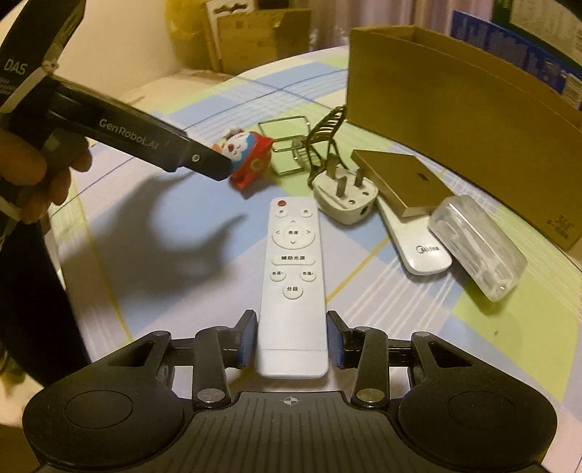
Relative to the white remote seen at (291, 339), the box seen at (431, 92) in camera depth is farther.
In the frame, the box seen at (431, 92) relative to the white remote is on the right.
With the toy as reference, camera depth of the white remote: closer.
